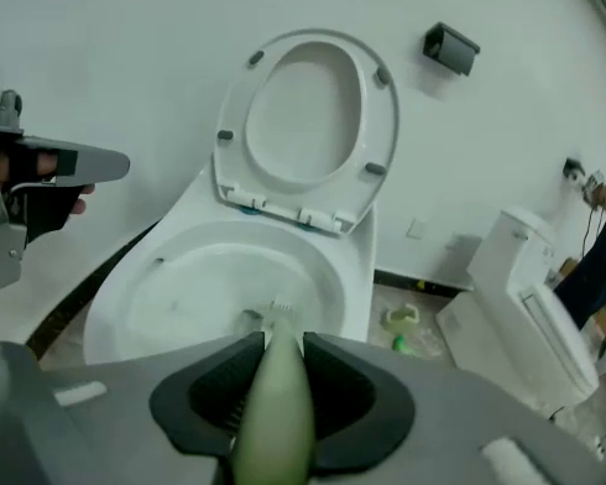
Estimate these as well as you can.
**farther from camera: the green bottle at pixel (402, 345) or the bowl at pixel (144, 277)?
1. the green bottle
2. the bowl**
1. the green bottle

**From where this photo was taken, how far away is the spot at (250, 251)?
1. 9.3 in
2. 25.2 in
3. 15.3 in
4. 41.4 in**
3. 15.3 in

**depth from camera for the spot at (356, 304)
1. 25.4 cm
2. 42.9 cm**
1. 25.4 cm

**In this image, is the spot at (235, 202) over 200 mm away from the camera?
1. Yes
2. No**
1. Yes

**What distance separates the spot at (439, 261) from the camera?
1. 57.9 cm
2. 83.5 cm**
2. 83.5 cm

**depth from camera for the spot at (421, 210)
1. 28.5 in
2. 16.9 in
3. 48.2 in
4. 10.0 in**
1. 28.5 in

